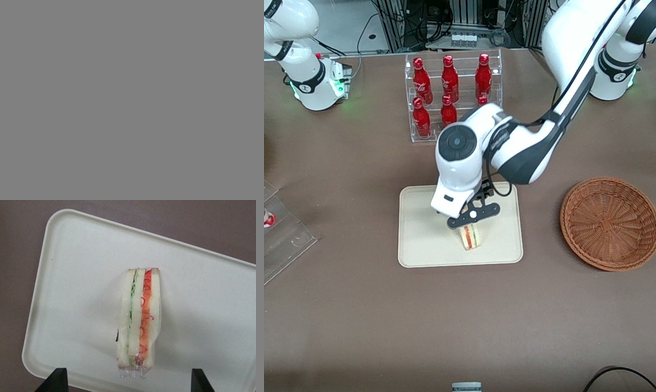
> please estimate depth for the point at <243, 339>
31.2 centimetres.
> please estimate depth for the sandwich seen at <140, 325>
25.3 centimetres.
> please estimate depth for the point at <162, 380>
33.7 centimetres.
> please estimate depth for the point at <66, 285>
33.2 centimetres.
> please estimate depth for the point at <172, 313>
32.0 centimetres.
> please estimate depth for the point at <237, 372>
32.0 centimetres.
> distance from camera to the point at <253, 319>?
30.7 centimetres.
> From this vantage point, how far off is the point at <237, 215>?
29.2 centimetres.
